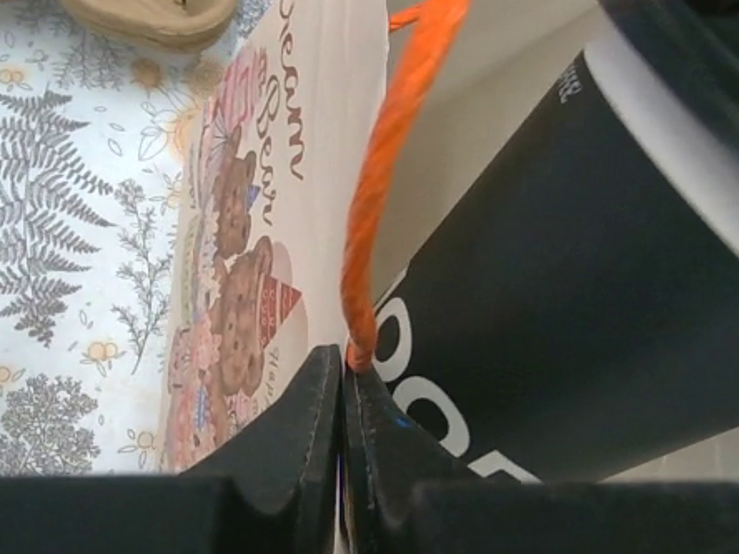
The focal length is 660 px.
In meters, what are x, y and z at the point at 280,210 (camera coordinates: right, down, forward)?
(-0.025, -0.018, 0.180)

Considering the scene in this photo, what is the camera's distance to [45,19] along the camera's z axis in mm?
406

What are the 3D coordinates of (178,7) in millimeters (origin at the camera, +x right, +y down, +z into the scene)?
(-120, -170, 410)

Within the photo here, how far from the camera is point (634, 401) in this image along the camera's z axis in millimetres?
115

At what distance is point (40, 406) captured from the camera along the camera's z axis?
37.1 cm

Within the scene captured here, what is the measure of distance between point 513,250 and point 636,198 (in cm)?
2.5

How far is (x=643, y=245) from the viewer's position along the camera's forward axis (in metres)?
0.10

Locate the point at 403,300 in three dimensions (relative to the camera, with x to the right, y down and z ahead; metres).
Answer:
(0.008, 0.005, 0.145)

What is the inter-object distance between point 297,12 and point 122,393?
0.28 metres

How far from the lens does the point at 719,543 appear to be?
0.03 meters

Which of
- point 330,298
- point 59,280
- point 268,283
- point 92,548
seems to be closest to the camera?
point 92,548

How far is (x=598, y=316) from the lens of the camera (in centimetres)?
10.9

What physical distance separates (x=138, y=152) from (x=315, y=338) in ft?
1.00

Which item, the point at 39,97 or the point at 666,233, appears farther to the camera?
the point at 39,97

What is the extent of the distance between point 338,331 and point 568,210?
5.8cm

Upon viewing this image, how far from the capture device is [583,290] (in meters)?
0.11

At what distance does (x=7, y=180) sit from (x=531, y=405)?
36.8cm

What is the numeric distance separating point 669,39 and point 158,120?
37.8 cm

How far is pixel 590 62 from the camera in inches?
4.26

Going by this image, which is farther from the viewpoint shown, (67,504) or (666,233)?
(666,233)

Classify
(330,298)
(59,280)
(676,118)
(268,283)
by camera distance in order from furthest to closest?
(59,280), (268,283), (330,298), (676,118)

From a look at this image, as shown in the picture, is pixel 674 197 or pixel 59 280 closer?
pixel 674 197

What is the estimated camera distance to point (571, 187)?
0.358ft
